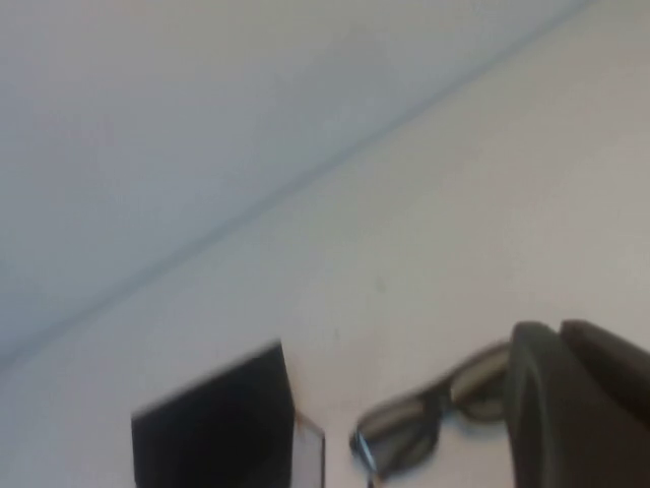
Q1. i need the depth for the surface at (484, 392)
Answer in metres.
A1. Roughly 0.371 metres

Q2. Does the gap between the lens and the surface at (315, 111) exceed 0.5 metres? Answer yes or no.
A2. Yes

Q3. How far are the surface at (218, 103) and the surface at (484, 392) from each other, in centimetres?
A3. Roughly 46.2 centimetres

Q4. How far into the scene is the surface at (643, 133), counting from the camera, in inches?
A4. Roughly 18.5 inches

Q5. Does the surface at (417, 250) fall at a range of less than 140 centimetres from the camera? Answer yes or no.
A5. Yes

